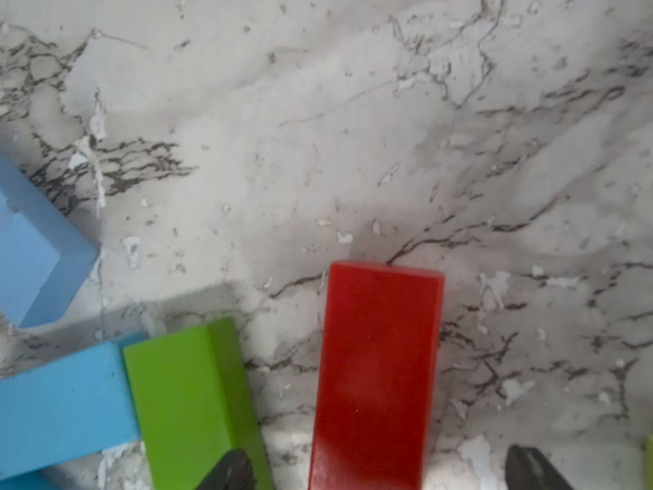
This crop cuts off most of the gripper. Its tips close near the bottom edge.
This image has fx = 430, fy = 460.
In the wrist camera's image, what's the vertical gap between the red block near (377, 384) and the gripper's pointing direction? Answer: 0.7 cm up
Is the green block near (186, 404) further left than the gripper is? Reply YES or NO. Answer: YES
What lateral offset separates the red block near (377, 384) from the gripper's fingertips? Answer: 0.1 cm to the right
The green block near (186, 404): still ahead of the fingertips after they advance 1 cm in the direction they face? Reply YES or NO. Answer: YES
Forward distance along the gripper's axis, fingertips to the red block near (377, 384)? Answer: 1.9 cm
